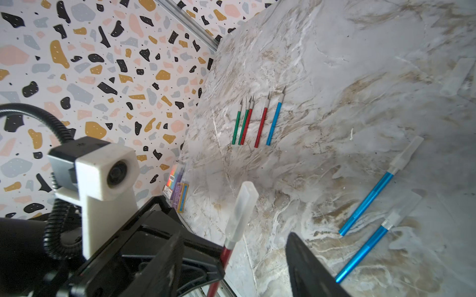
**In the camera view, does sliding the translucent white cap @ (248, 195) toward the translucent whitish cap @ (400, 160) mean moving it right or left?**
Right.

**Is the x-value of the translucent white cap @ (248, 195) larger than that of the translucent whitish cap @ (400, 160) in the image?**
No.

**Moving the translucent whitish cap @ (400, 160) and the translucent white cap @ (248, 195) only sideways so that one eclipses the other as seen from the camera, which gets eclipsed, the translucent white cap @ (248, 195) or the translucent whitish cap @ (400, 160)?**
The translucent whitish cap.

